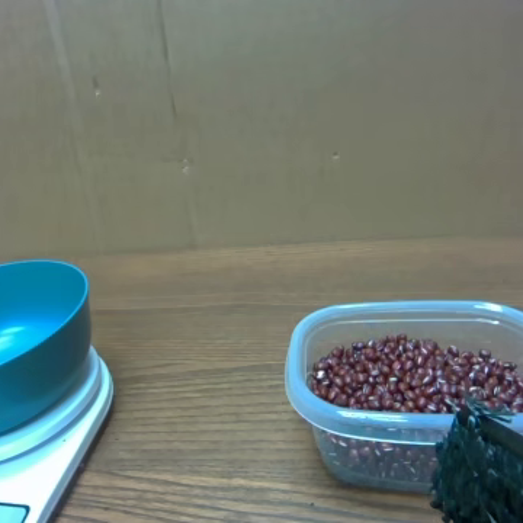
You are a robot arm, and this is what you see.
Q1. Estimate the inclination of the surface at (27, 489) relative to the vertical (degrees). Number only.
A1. 86

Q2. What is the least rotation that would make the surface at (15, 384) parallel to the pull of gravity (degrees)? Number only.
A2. 12

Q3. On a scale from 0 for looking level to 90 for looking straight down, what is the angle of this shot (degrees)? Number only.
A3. 26

